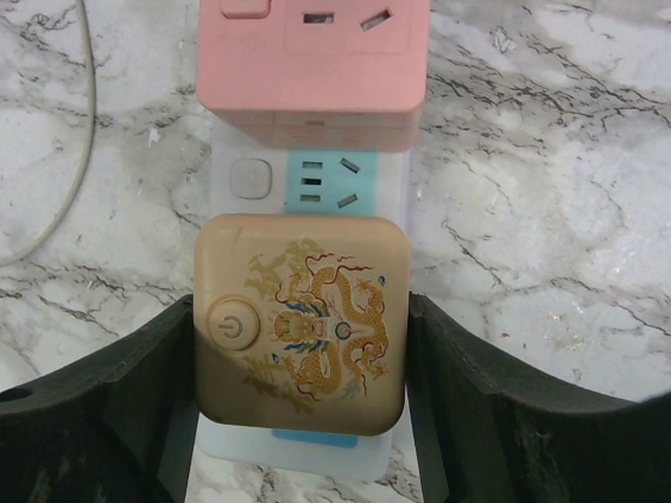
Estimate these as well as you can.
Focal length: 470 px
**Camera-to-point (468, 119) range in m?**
0.195 m

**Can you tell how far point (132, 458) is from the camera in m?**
0.086 m

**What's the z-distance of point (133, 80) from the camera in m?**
0.219 m

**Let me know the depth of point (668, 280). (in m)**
0.186 m

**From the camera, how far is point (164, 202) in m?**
0.219 m

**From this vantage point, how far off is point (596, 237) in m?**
0.189 m

